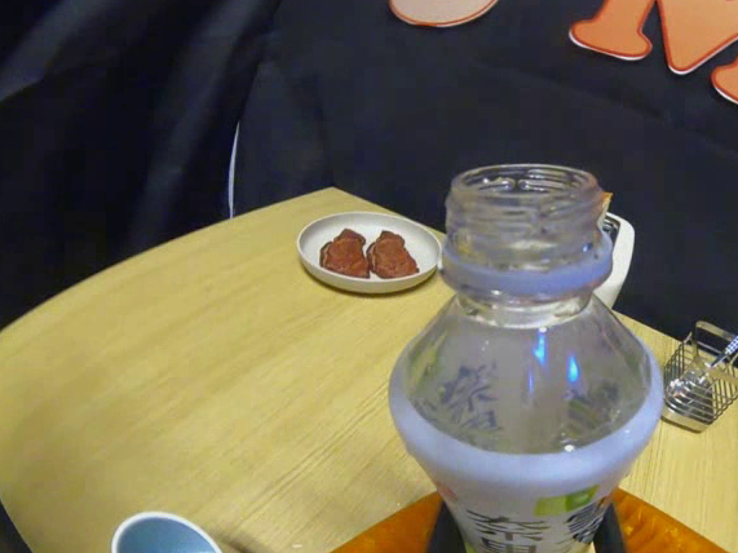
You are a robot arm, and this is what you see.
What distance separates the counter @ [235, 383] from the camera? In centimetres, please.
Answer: 39.0 centimetres
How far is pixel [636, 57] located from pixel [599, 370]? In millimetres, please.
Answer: 570 millimetres
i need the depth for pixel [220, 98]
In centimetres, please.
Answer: 88.9 centimetres
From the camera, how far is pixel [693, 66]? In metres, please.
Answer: 0.359 metres
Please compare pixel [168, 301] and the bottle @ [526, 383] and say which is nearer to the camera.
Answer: The bottle @ [526, 383]
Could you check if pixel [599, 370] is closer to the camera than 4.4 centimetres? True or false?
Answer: False
